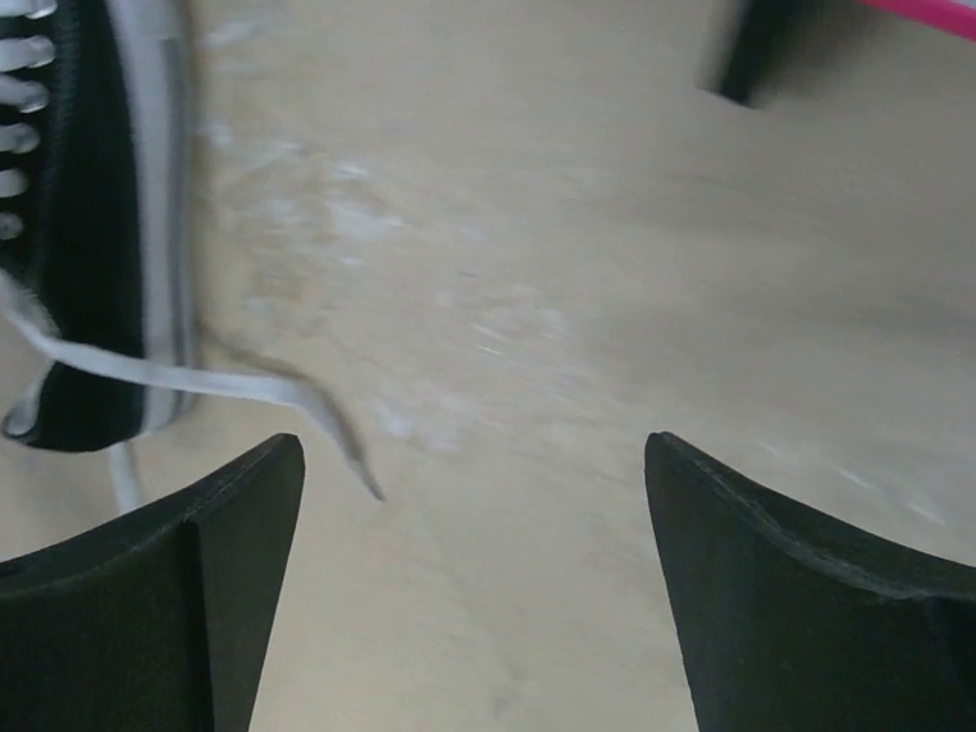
**Question:** A hand reaching in from which edge of the photo is less likely to knock the white shoelace located at (x=11, y=54), left or right?
**Answer:** right

**Question:** Turn the image upside down: which of the white shoelace located at (x=11, y=54) or the shoe located at (x=64, y=205) would now appear higher?
**Answer:** the shoe

**Question:** If the camera had to dodge the white shoelace located at (x=11, y=54), which way should it dodge, left or right?
**Answer:** right

**Question:** With a gradient filter shading the lower part of the frame, which of the white shoelace located at (x=11, y=54) or the shoe located at (x=64, y=205) receives heavier shading?
**Answer:** the shoe

